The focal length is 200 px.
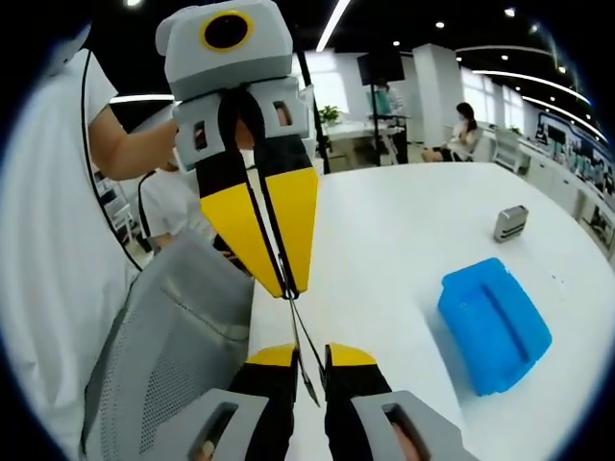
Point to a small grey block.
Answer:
[510,224]

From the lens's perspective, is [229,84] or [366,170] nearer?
[229,84]

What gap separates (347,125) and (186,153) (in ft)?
9.57

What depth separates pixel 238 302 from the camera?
32.7 centimetres

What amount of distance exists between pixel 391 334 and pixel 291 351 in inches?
7.29

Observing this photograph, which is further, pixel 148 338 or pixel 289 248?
pixel 148 338

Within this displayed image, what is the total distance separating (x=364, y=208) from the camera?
0.48 m

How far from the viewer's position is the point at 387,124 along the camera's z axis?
6.494 ft

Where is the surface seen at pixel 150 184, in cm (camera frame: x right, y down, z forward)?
(-65.5, -24.9, 61.9)

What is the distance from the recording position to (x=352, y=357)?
0.08 metres

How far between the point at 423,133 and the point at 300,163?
17.721ft

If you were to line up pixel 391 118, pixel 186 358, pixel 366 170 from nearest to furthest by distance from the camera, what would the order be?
1. pixel 186 358
2. pixel 366 170
3. pixel 391 118

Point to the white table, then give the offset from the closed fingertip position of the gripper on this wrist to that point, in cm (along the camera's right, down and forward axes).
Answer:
(405, 241), offset (17.7, -6.9, 23.3)

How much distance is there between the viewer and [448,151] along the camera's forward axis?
164.8 cm

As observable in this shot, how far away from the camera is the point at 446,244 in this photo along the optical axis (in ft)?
1.08

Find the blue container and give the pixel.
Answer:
(495, 327)

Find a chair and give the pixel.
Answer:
(162,347)

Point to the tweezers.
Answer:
(308,385)

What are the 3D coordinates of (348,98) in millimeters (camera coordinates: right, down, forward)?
(850, -3254, 3586)

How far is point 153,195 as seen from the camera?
63.5 centimetres

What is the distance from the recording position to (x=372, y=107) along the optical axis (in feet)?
4.93

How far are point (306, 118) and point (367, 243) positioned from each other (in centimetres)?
31.8
